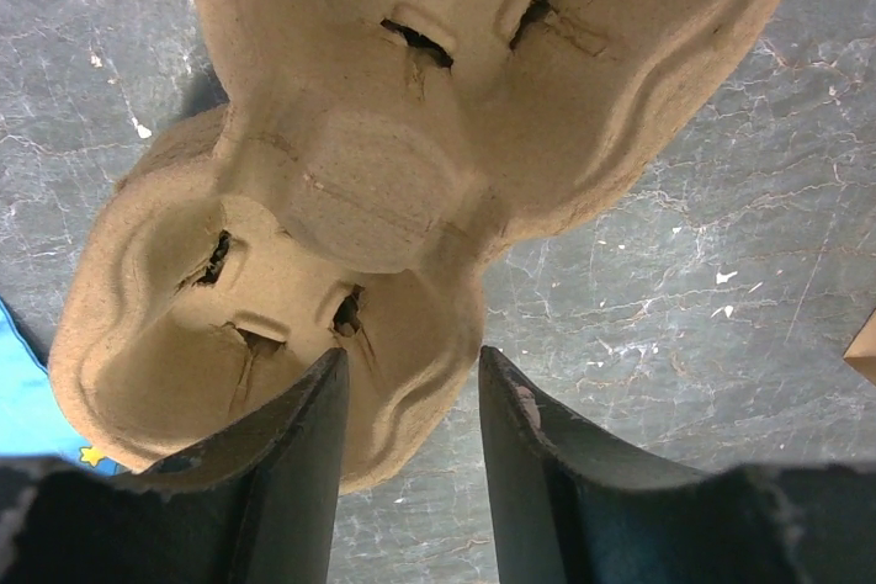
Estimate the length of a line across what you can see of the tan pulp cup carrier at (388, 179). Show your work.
Real size ≈ 8.0 cm
Opposite edges: (203, 26), (489, 263)
Size in the image = √((489 - 203)² + (263 - 26)²) = 371 px
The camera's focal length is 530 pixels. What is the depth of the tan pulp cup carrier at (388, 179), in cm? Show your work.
Distance from the camera = focal length × real size / size in the image = 530 × 8.0 / 371 = 11.4 cm
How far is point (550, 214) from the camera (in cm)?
12.7
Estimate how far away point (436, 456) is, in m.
0.317
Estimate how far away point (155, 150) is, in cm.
13.4
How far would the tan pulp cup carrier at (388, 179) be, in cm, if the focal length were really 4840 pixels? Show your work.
Distance from the camera = focal length × real size / size in the image = 4840 × 8.0 / 371 = 104.4 cm
